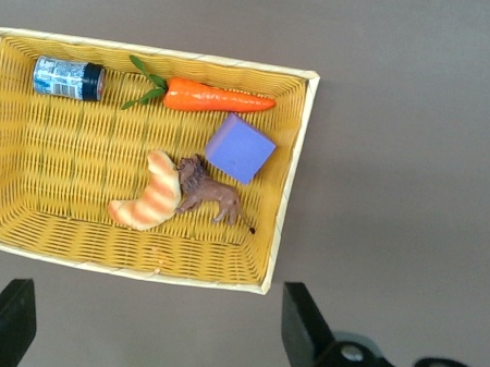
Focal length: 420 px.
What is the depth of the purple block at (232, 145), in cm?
51.8
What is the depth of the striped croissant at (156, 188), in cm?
58.2
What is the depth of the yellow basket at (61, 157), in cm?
53.7
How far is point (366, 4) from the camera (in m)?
0.534
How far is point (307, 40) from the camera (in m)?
0.545
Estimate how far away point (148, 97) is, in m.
0.543
